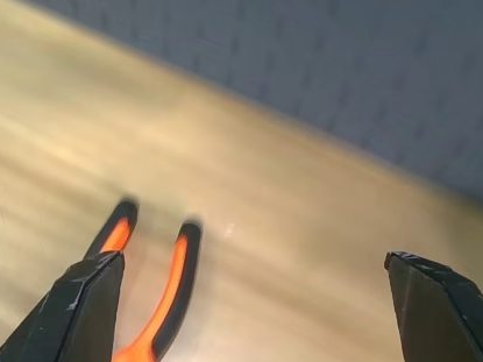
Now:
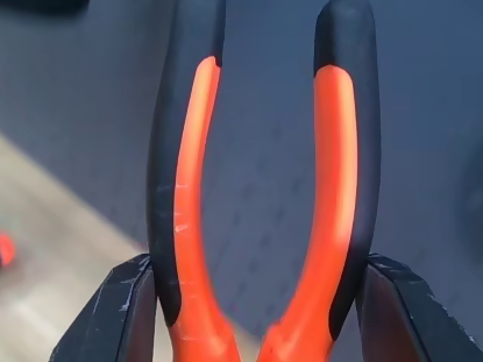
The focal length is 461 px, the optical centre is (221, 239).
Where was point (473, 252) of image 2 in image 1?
out of view
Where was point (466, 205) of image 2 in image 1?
out of view
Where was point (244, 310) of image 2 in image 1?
[173, 35]
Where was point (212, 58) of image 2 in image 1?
moved
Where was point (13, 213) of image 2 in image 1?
out of view
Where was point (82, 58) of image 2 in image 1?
out of view
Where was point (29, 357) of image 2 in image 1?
out of view
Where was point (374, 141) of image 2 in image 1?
moved
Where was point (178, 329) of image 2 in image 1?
moved
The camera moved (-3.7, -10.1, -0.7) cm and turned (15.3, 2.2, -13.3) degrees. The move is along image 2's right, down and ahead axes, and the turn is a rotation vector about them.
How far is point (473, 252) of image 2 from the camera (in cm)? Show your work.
Same point in image 1: out of view, so can't triangulate
Estimated depth ≈ 20.8 cm
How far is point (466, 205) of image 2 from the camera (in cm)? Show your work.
Same point in image 1: out of view, so can't triangulate
Estimated depth ≈ 20.0 cm
